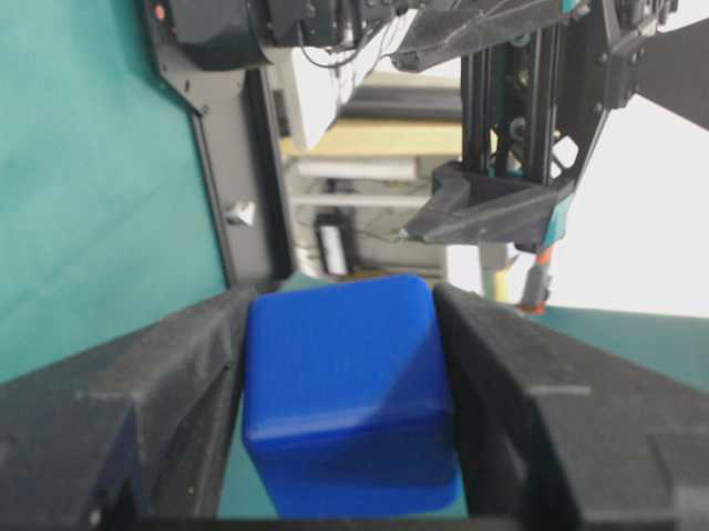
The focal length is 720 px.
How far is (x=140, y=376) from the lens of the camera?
0.321 feet

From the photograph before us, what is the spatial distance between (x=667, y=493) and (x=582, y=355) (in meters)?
0.029

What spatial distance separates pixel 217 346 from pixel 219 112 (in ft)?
1.952

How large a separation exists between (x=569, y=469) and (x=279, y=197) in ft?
2.432

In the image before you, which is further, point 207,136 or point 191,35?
point 207,136

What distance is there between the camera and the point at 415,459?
0.431 feet

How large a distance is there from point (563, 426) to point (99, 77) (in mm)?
523

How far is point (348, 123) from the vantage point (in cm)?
166.8

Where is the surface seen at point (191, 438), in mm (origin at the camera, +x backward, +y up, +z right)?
(-122, -28, -27)

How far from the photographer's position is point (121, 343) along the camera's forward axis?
0.367ft

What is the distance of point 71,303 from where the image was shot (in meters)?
0.528

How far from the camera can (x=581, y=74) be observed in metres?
0.310

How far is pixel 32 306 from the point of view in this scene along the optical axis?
491mm

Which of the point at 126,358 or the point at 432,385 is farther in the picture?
the point at 432,385

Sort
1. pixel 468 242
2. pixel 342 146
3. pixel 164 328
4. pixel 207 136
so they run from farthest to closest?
pixel 342 146, pixel 207 136, pixel 468 242, pixel 164 328

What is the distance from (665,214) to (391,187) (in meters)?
0.731

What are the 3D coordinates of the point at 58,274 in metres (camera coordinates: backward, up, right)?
(-0.512, 0.001, -0.206)

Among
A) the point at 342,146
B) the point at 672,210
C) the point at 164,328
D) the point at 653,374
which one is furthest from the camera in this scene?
the point at 672,210

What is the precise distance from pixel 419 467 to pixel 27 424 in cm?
7.4

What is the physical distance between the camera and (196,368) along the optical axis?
0.387 ft

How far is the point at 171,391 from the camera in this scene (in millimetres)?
106

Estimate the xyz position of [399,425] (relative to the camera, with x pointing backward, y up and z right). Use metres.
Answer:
(-0.124, -0.026, 0.009)

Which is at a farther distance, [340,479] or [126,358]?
[340,479]
